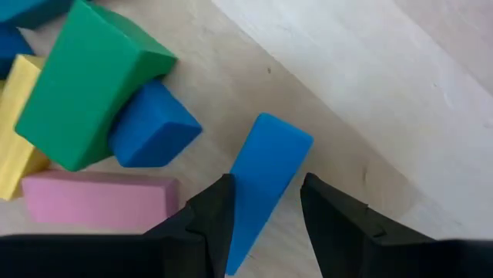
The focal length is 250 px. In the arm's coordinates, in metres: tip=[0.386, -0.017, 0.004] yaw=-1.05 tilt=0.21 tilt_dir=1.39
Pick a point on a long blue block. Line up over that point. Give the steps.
Long blue block: at (14, 45)
Going straight down, the gripper lands at: (272, 182)
Error right in the picture ≈ -0.118 m
Error up in the picture ≈ 0.059 m
Picture right, in the arm's axes = (cos(yaw), sin(yaw)) = (cos(-1.05), sin(-1.05)) = (0.498, -0.867)
Picture up, in the arm's axes = (-sin(yaw), cos(yaw)) = (0.867, 0.498)
Move = error right × picture right + error up × picture up = -0.118 × (0.498, -0.867) + 0.059 × (0.867, 0.498) = (-0.008, 0.132) m
New position = tip + move = (0.386, -0.017) + (-0.008, 0.132) = (0.378, 0.115) m
Length of the move = √((-0.008)² + 0.132²) = 0.132 m
Lined up before moving (within 0.02 m)? 0.132 ≥ 0.02, so no
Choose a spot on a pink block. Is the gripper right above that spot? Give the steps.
Pink block: at (98, 200)
Going straight down, the gripper lands at: (272, 182)
Error right in the picture ≈ -0.081 m
Error up in the picture ≈ -0.011 m
Picture right, in the arm's axes = (cos(yaw), sin(yaw)) = (cos(-1.05), sin(-1.05)) = (0.498, -0.867)
Picture up, in the arm's axes = (-sin(yaw), cos(yaw)) = (0.867, 0.498)
Move = error right × picture right + error up × picture up = -0.081 × (0.498, -0.867) + (-0.011) × (0.867, 0.498) = (-0.050, 0.065) m
New position = tip + move = (0.386, -0.017) + (-0.050, 0.065) = (0.336, 0.048) m
Length of the move = √((-0.050)² + 0.065²) = 0.082 m
Lined up (within 0.02 m)? 0.082 ≥ 0.02, so no
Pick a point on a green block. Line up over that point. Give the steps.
Green block: at (106, 57)
Going straight down, the gripper lands at: (272, 182)
Error right in the picture ≈ -0.057 m
Error up in the picture ≈ 0.051 m
Picture right, in the arm's axes = (cos(yaw), sin(yaw)) = (cos(-1.05), sin(-1.05)) = (0.498, -0.867)
Picture up, in the arm's axes = (-sin(yaw), cos(yaw)) = (0.867, 0.498)
Move = error right × picture right + error up × picture up = -0.057 × (0.498, -0.867) + 0.051 × (0.867, 0.498) = (0.016, 0.075) m
New position = tip + move = (0.386, -0.017) + (0.016, 0.075) = (0.402, 0.058) m
Length of the move = √(0.016² + 0.075²) = 0.077 m
Lined up before moving (within 0.02 m)? 0.077 ≥ 0.02, so no
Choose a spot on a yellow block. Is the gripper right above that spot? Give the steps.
Yellow block: at (23, 161)
Going straight down, the gripper lands at: (272, 182)
Error right in the picture ≈ -0.117 m
Error up in the picture ≈ 0.007 m
Picture right, in the arm's axes = (cos(yaw), sin(yaw)) = (cos(-1.05), sin(-1.05)) = (0.498, -0.867)
Picture up, in the arm's axes = (-sin(yaw), cos(yaw)) = (0.867, 0.498)
Move = error right × picture right + error up × picture up = -0.117 × (0.498, -0.867) + 0.007 × (0.867, 0.498) = (-0.052, 0.105) m
New position = tip + move = (0.386, -0.017) + (-0.052, 0.105) = (0.334, 0.088) m
Length of the move = √((-0.052)² + 0.105²) = 0.117 m
Lined up (within 0.02 m)? 0.117 ≥ 0.02, so no
